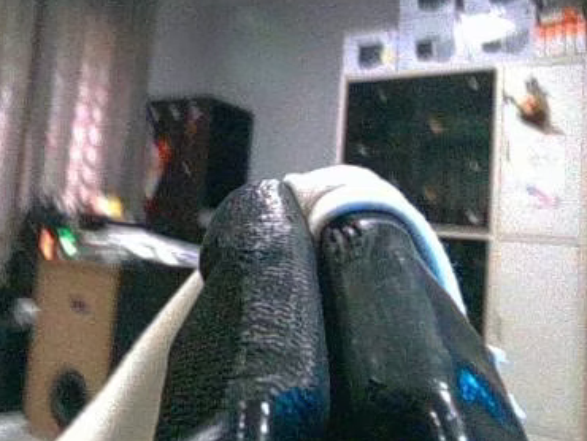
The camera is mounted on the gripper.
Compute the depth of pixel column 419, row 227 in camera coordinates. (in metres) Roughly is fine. 0.09 m
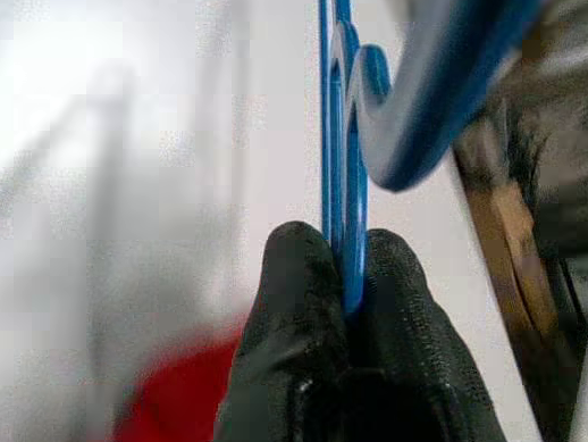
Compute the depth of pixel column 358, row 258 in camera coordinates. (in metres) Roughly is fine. 0.07 m
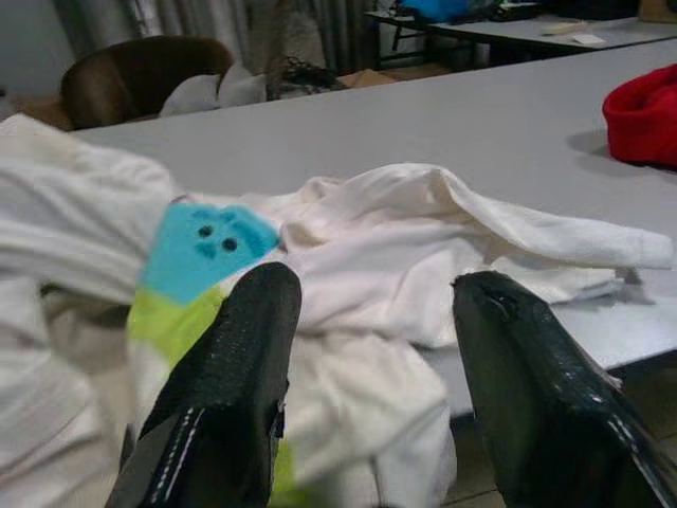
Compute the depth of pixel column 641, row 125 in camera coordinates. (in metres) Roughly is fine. 0.41 m
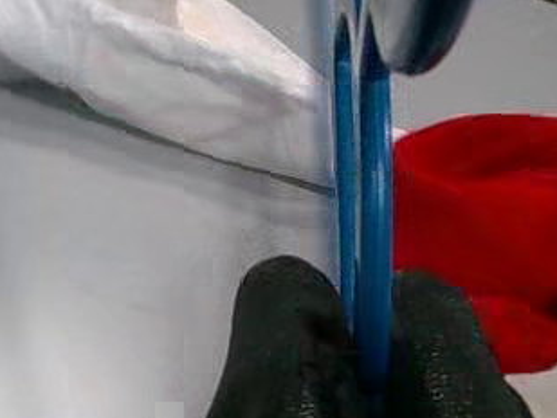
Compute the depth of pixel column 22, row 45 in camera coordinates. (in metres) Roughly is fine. 0.29 m
